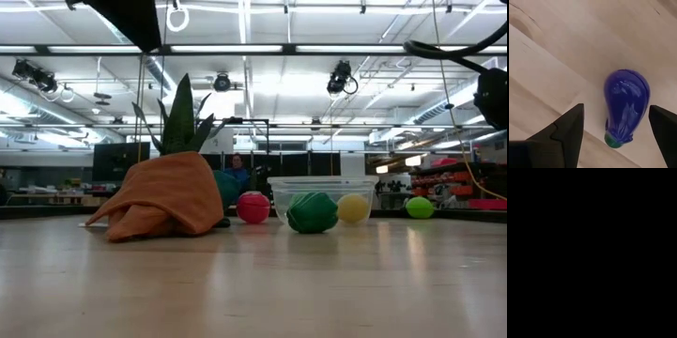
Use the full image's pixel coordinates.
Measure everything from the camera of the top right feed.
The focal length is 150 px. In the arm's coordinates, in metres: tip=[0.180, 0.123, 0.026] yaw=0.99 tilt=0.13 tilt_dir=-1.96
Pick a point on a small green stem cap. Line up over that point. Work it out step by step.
Small green stem cap: pixel (613, 141)
Spot straight below the gripper: (617, 107)
Error right in the image ≈ -0.002 m
Error up in the image ≈ -0.036 m
Image right, in the arm's axes = (cos(yaw), sin(yaw)) = (cos(0.99), sin(0.99)) = (0.549, 0.836)
Image up, in the arm's axes = (-sin(yaw), cos(yaw)) = (-0.836, 0.549)
Move = error right · image right + error up · image up = -0.002 · (0.549, 0.836) + (-0.036) · (-0.836, 0.549) = (0.029, -0.021) m
New position = tip + move = (0.180, 0.123) + (0.029, -0.021) = (0.209, 0.102) m
Length of the move = √(0.029² + (-0.021)²) = 0.036 m
Lined up before the move (within 0.02 m)? 0.036 ≥ 0.02, so no
